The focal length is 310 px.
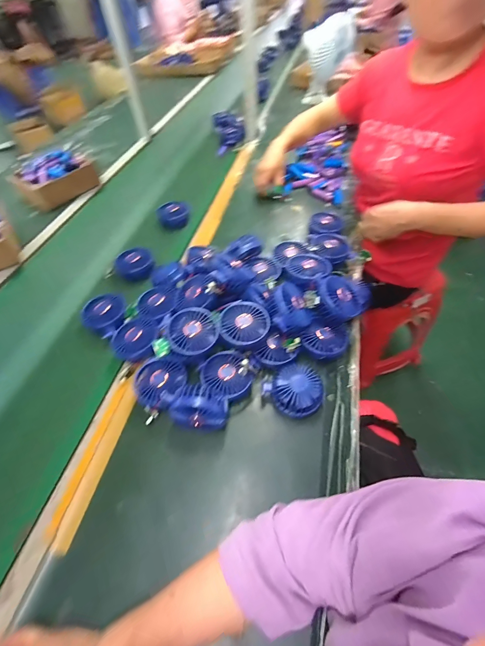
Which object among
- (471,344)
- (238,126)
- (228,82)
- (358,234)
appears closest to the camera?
(358,234)

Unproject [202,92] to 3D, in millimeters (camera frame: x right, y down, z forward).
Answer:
(-217, -1240, 1639)

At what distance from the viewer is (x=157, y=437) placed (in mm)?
495

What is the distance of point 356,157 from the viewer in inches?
32.17

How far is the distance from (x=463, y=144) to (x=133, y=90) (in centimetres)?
114.3

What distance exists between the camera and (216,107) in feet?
4.756

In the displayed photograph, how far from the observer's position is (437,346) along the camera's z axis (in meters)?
1.424

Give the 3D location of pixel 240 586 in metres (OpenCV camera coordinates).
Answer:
(-0.002, 0.295, 0.342)

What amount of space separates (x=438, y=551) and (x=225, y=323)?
407mm

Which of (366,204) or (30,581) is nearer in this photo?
(30,581)

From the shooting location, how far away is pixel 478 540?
0.185 m

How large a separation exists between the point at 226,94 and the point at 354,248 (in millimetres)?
1249

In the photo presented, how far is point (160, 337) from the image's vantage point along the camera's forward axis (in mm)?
566

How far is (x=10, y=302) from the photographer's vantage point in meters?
0.876

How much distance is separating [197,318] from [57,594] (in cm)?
41.2

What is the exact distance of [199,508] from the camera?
45.4 cm

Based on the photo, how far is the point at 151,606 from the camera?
0.357 metres

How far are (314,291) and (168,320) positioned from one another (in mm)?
273

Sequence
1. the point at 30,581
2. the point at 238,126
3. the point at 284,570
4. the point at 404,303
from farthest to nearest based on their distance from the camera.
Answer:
1. the point at 238,126
2. the point at 404,303
3. the point at 30,581
4. the point at 284,570

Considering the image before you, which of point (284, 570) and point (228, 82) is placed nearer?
point (284, 570)

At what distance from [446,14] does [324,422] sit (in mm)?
763

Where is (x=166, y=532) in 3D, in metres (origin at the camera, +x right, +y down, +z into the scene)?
(-0.106, 0.293, 0.427)
